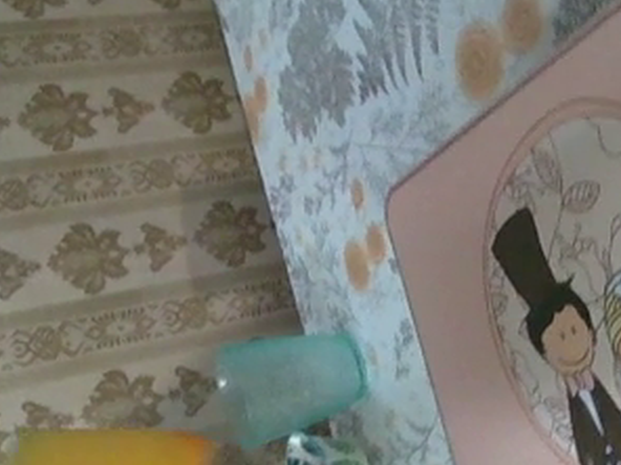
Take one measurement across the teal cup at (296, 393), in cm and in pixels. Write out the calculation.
Actual span ≈ 6.8 cm
Edge pixels: (278, 338), (307, 426)
Span in the image = sqrt((307 - 278)^2 + (426 - 338)^2) = 93 px
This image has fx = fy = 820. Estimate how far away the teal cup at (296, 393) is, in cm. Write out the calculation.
Distance = focal length * actual span / span in the image = 820 * 6.8 / 93 = 60.0 cm
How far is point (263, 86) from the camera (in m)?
0.699
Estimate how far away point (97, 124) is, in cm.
79.1
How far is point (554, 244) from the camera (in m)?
0.252
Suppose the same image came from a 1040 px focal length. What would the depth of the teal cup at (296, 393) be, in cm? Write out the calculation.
Distance = focal length * actual span / span in the image = 1040 * 6.8 / 93 = 76.0 cm
